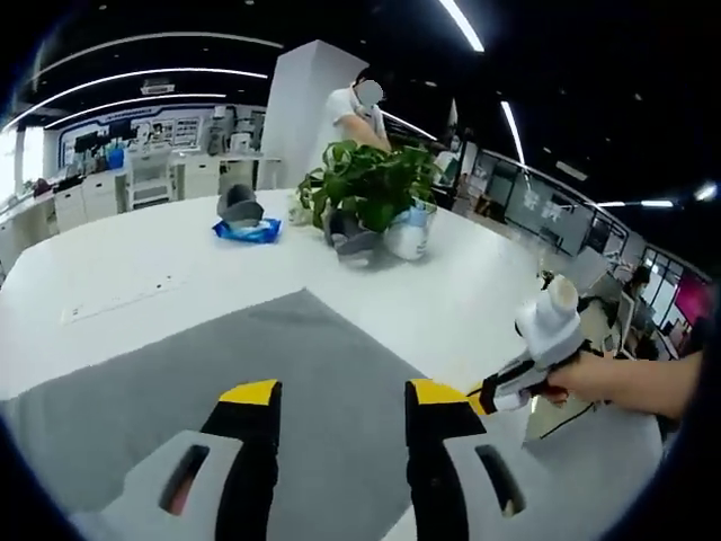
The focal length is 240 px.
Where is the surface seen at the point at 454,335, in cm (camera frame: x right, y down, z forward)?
(18.2, 10.9, 39.3)

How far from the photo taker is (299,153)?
273.6 cm

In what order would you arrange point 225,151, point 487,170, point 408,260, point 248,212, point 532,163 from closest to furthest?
point 248,212 → point 408,260 → point 225,151 → point 532,163 → point 487,170

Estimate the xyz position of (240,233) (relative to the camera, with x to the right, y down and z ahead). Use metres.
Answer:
(-0.273, -0.098, 0.529)

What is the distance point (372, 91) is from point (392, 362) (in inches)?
58.10

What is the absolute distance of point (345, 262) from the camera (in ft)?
1.822

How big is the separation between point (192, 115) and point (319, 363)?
6.466 meters

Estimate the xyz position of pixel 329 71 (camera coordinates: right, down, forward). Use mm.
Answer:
(-322, -2760, 2371)

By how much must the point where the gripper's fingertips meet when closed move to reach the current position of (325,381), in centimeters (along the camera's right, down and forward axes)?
(-3.1, 7.9, 14.3)

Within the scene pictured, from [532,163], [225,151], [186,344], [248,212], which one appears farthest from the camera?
[532,163]

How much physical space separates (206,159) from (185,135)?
12.269 ft

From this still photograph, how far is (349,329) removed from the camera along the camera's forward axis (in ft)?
1.177

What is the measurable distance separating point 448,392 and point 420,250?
55.5cm

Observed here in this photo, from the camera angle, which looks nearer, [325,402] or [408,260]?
[325,402]

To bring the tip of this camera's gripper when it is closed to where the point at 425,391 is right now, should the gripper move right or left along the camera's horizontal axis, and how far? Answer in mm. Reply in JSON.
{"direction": "right", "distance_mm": 34}

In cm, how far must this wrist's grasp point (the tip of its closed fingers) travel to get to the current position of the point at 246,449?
7.7

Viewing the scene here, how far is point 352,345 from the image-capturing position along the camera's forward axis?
332 millimetres

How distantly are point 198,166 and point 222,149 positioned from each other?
0.868 m

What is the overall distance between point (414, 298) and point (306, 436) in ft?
1.138

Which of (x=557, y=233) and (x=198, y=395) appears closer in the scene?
(x=198, y=395)

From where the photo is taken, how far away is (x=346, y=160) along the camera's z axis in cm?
59.4

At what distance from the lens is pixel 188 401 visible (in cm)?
18.9

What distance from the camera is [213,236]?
1.766 ft

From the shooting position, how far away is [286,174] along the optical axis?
286.6 centimetres

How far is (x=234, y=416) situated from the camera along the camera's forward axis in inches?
2.81

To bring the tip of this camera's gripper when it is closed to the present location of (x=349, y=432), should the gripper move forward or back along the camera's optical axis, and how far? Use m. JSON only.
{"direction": "forward", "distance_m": 0.090}

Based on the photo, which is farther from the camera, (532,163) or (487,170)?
(487,170)
